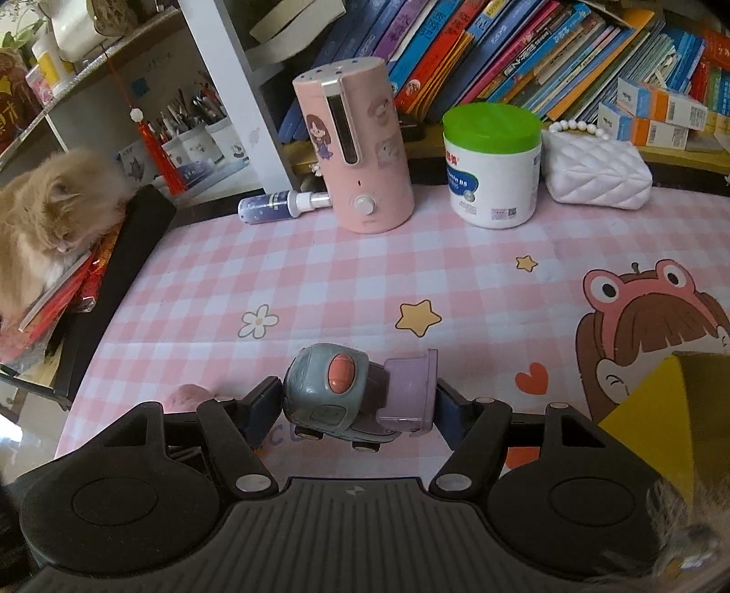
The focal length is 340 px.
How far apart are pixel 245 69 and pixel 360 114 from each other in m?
0.158

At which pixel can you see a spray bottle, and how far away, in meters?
(278, 205), 0.372 meters

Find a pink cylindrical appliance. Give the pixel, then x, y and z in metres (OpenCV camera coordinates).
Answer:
(361, 151), at (0.008, -0.127, 0.265)

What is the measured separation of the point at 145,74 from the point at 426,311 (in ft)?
2.482

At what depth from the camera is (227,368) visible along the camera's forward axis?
0.906 feet

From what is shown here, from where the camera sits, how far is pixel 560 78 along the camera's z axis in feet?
0.976

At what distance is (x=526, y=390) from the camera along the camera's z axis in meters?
0.202

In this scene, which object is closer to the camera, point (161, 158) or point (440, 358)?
point (440, 358)

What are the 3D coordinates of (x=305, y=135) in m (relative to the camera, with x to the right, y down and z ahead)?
(-0.063, -0.230, 0.425)

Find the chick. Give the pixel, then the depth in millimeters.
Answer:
(187, 395), 216 millimeters

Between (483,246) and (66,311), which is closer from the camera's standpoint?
(483,246)

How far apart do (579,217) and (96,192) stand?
1.840ft

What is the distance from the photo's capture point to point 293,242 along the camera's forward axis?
0.360 m

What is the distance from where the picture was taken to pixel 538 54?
28.2 centimetres

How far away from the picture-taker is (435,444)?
198 millimetres

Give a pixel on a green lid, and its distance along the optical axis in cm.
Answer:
(492, 129), 24.0 cm

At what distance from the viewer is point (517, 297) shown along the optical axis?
0.249 metres

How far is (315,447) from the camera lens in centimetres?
21.5

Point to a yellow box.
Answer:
(680,402)

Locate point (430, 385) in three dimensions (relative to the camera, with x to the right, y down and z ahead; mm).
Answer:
(28, 29, 117)

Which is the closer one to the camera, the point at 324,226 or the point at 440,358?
the point at 440,358

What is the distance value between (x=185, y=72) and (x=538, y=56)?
0.628 meters

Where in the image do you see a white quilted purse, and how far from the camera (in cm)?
[598, 174], 25.0 cm
